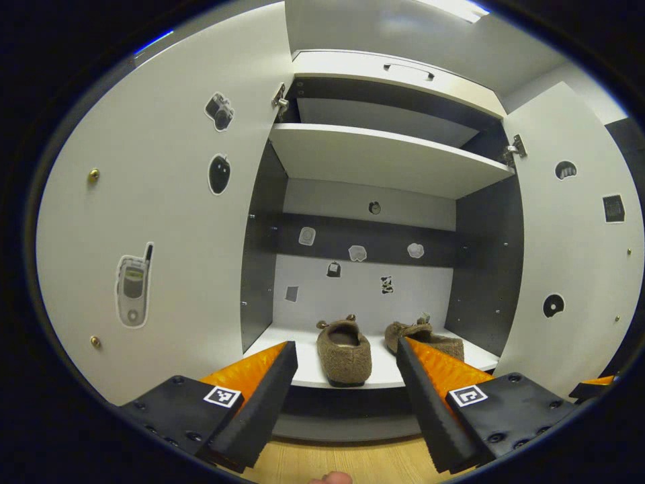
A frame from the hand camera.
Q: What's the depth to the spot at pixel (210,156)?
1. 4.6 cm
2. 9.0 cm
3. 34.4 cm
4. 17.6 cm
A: 4
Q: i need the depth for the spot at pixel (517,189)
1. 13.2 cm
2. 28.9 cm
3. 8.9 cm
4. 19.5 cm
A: 2
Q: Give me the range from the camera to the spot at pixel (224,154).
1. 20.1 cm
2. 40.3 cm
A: 1
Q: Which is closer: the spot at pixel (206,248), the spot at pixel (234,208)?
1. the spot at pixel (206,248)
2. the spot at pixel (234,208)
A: 1
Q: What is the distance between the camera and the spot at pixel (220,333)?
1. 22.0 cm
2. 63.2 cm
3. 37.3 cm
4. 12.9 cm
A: 1
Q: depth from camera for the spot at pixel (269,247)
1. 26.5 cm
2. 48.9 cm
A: 2
